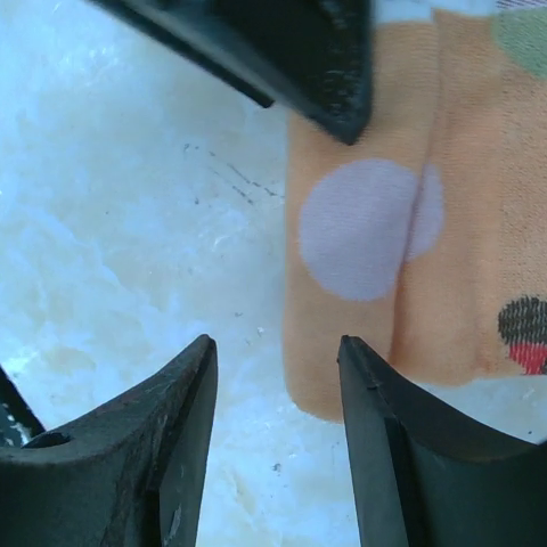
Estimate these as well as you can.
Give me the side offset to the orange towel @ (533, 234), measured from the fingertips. 3.4 inches right.
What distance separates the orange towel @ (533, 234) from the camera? 6.7 inches.
